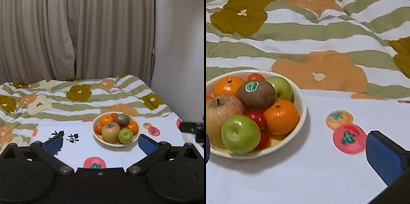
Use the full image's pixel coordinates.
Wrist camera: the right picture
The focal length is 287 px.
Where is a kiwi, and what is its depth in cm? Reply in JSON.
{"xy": [257, 93], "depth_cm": 42.6}
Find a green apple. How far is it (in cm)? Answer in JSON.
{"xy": [240, 133], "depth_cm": 36.5}
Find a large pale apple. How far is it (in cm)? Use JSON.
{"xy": [220, 113], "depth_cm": 40.1}
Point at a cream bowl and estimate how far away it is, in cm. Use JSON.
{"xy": [292, 132], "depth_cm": 41.2}
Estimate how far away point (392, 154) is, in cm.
10.4
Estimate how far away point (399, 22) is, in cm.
103.8
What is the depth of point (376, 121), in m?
0.468
